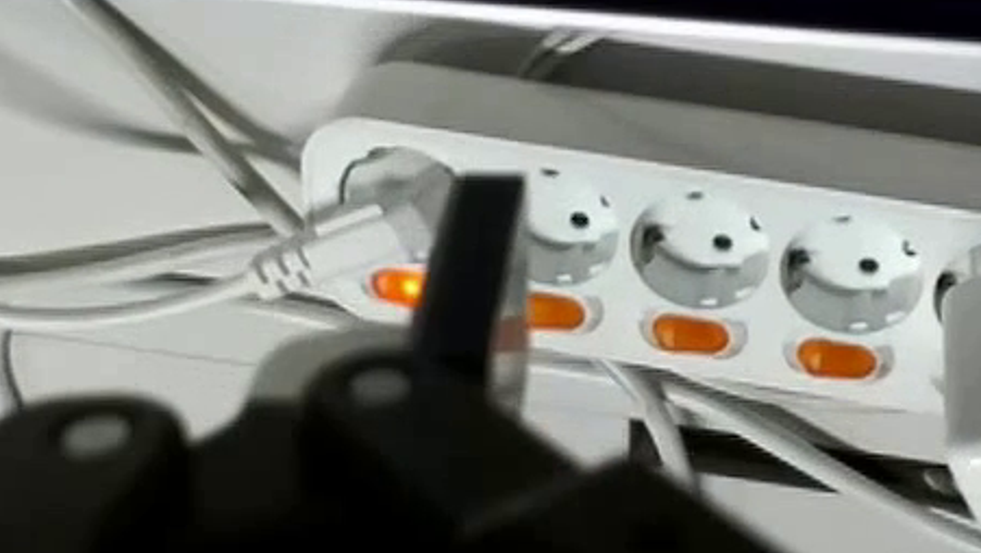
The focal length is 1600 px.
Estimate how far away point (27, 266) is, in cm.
54.5
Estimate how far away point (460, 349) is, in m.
0.124
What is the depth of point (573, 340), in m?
0.470
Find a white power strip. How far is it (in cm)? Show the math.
Pixel: (768, 231)
Opposite edges: (810, 413), (853, 128)
Size in the image = √((853 - 810)² + (413 - 128)²) = 288 px
Real size ≈ 8.5 cm
Distance from the camera = focal length · real size / size in the image = 1600 · 8.5 / 288 = 47.2 cm
